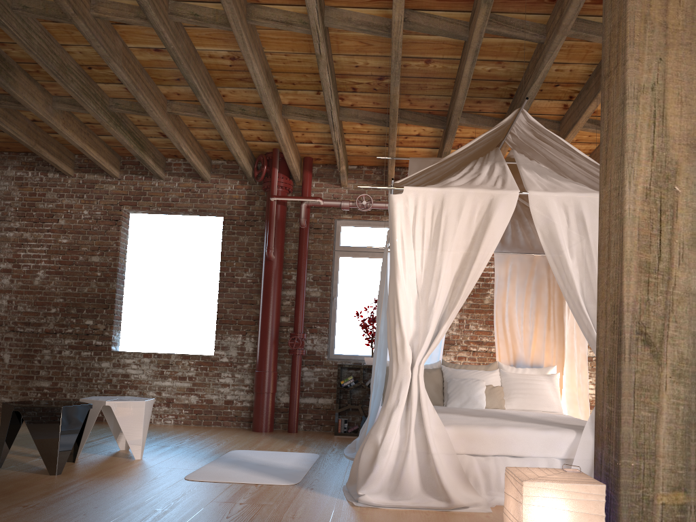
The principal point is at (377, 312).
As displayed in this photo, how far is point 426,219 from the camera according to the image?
159 inches

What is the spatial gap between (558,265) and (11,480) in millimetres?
3964

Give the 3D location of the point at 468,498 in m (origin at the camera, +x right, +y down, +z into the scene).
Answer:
(0.58, 1.18, 3.80)

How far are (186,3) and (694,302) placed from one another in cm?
416

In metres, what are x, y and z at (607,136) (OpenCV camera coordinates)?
(0.97, -0.75, 2.53)

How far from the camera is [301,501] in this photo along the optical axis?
3826mm

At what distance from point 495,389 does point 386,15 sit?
3407 millimetres

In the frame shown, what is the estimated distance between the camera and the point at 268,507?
364cm

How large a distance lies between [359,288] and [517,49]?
3.55 m

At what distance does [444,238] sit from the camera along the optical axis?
4001 millimetres

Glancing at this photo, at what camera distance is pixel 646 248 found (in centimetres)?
229

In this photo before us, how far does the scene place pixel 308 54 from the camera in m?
5.13

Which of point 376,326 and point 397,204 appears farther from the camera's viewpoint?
point 376,326

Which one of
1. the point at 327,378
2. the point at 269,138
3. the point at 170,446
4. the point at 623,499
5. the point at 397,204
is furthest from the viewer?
the point at 327,378

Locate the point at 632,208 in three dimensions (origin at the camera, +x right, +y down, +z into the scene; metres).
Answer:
(0.98, -0.40, 2.31)

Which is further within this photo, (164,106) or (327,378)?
(327,378)

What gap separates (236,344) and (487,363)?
314 cm

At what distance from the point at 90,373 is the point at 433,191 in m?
5.48

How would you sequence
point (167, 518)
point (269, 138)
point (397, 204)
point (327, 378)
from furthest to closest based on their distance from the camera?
point (327, 378) > point (269, 138) > point (397, 204) > point (167, 518)

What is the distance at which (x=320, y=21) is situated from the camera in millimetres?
4256

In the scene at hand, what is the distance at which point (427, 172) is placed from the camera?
4296mm

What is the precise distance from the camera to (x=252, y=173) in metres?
7.43

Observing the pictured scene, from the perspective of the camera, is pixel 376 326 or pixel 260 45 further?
pixel 376 326
